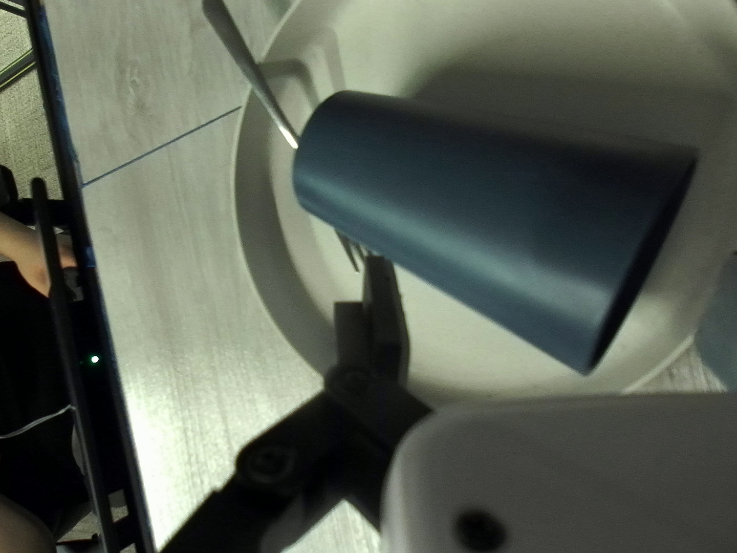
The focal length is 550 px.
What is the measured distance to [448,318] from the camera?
28.3 centimetres

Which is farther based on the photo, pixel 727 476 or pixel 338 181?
pixel 338 181

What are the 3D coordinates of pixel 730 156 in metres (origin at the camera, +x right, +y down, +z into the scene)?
(0.136, -0.045, 0.221)

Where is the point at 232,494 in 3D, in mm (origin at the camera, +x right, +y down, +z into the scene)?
(-24, 38, 95)

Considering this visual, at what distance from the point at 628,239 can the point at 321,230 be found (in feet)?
0.57

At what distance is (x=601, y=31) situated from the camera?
24.3 centimetres

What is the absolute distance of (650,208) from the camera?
0.555 ft

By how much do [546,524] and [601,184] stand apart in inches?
5.19

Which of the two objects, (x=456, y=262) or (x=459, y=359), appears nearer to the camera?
(x=456, y=262)

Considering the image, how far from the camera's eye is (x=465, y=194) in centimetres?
19.5

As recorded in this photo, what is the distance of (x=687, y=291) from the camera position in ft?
0.74

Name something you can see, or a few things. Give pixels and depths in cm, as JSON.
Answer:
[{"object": "blue cup", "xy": [492, 226], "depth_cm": 19.0}]

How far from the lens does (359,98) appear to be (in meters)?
0.24

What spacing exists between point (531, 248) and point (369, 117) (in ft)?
0.29

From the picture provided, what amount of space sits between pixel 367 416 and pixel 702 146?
0.654 ft

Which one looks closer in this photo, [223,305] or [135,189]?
[223,305]

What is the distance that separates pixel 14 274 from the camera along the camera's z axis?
2.801ft

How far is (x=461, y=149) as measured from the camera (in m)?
0.20
